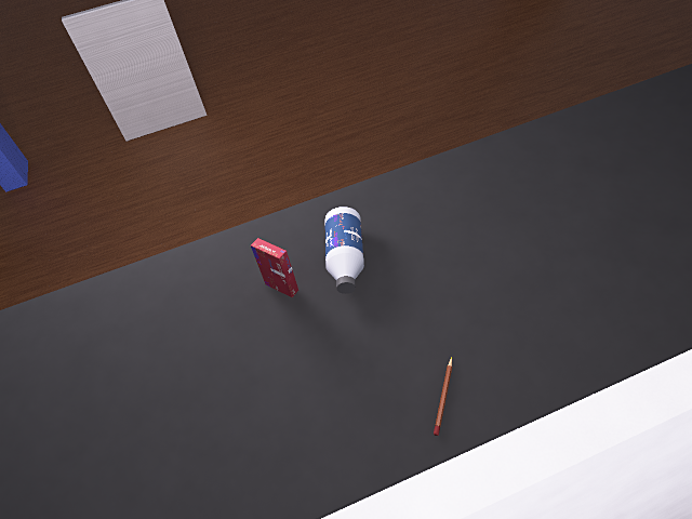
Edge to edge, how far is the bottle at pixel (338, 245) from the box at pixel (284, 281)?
About 5.4 centimetres.
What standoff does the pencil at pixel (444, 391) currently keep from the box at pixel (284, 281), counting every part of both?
About 27.5 centimetres.
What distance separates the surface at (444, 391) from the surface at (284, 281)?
About 30.1 centimetres.
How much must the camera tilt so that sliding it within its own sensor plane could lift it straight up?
About 49 degrees.
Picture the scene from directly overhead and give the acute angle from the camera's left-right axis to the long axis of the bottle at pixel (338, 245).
About 88 degrees.
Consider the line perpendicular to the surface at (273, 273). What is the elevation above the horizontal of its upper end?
About 0 degrees.
